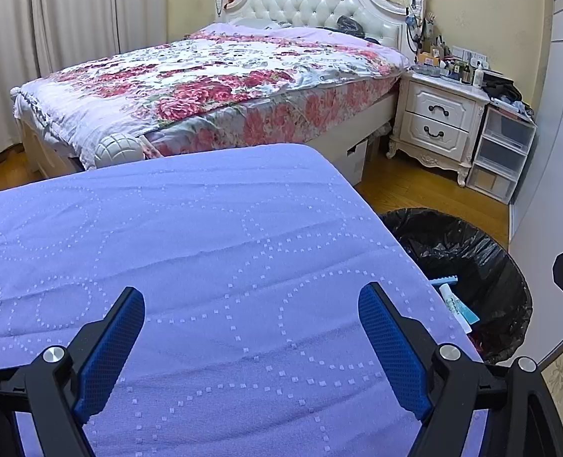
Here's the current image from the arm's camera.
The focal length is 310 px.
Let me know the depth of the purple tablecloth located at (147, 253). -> Looking through the camera, the purple tablecloth located at (147, 253) is about 26.4 cm away.
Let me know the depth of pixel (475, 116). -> Looking through the camera, pixel (475, 116) is about 136.2 cm away.
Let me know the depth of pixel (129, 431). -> Looking through the camera, pixel (129, 431) is about 14.1 cm away.
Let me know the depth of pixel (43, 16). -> Looking through the camera, pixel (43, 16) is about 145.5 cm away.
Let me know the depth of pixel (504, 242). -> Looking through the camera, pixel (504, 242) is about 124.2 cm away.
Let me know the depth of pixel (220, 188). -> Looking through the camera, pixel (220, 188) is about 35.2 cm away.
